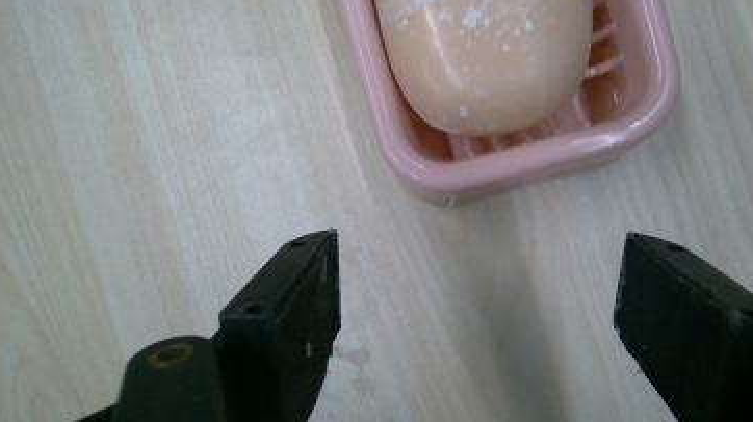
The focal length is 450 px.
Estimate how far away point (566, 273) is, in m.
0.153
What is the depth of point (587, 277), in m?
0.152
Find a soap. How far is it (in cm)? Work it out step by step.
Location: (483, 44)
Edges: (387, 57), (587, 57)
Span in pixels = 587 − 387 = 200 px
Real span ≈ 5.2 cm
Depth = focal length × real span / span in pixels = 450 × 5.2 / 200 = 11.7 cm
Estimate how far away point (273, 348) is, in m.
0.066
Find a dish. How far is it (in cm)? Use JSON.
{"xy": [637, 102], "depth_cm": 12.2}
